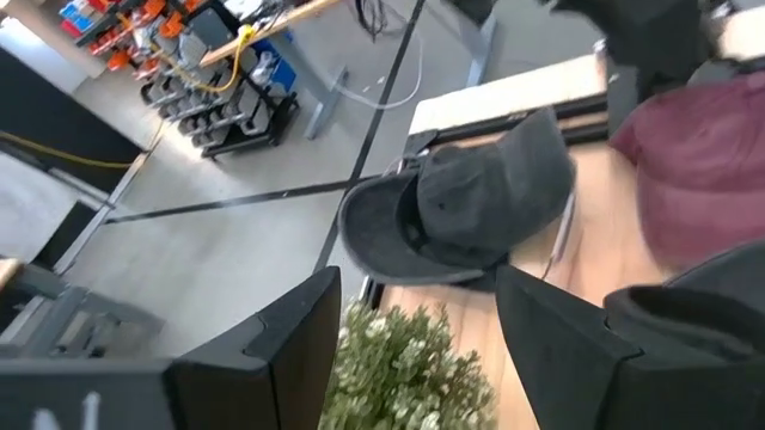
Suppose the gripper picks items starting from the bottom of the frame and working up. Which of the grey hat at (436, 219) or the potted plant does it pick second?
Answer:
The grey hat
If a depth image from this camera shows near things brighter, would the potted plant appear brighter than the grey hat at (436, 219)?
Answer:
Yes
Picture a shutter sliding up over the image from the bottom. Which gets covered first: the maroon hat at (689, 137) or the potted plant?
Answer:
The potted plant
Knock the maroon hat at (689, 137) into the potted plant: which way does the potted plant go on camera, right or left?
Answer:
Left
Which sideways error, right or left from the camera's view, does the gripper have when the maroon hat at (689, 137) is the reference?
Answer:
Left
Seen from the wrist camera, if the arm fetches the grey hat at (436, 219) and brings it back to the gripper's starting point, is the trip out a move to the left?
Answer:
No
